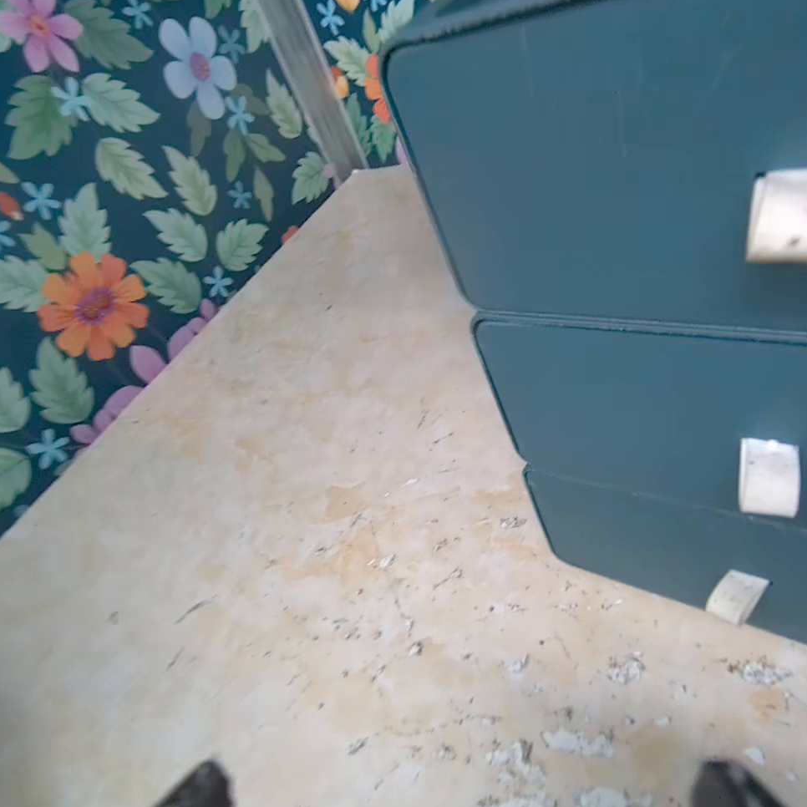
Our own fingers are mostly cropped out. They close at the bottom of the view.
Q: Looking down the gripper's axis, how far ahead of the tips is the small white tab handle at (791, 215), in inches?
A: 2.0 inches
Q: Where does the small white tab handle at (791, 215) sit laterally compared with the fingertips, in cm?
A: Right: 6.3 centimetres
